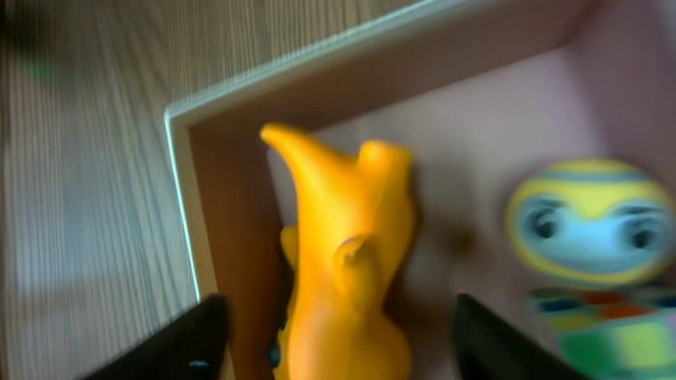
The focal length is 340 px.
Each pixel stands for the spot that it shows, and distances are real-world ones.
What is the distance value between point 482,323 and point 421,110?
160mm

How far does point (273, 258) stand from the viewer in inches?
7.95

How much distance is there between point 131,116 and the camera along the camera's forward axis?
0.282 m

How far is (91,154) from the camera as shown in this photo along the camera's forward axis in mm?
292

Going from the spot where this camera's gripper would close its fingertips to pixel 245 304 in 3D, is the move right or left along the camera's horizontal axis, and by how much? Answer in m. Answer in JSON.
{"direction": "left", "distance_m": 0.043}

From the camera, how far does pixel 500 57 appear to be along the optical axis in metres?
0.185

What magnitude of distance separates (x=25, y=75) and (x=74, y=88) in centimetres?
6.8

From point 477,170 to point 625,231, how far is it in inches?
3.17

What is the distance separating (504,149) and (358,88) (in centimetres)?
9.2

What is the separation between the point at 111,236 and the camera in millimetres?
277

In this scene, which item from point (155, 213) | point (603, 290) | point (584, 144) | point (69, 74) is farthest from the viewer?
point (69, 74)

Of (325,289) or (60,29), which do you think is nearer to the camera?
(325,289)

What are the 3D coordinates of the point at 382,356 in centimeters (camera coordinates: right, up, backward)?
(2.3, -7.9, -16.1)

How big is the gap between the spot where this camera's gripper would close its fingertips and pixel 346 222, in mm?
63

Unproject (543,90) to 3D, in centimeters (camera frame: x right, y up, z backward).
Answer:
(11.8, 5.6, -19.3)

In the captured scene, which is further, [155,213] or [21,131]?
[21,131]

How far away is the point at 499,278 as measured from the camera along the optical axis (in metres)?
0.192

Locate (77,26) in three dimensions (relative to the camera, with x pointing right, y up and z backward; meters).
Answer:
(-0.235, 0.148, -0.310)

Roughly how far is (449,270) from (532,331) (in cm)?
5.3

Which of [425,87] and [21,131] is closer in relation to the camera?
[425,87]

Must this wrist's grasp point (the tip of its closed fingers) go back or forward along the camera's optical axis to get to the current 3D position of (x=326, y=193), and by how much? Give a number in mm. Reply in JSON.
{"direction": "forward", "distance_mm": 62}

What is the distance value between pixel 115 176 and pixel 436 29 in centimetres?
27.0

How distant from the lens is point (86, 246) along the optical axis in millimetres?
285

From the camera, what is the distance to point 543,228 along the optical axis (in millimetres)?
144

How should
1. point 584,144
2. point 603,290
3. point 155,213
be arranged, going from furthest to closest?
point 155,213 → point 584,144 → point 603,290

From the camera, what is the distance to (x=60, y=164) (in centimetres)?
30.1

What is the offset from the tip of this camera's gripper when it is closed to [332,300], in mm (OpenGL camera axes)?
(-1, -15, -58)
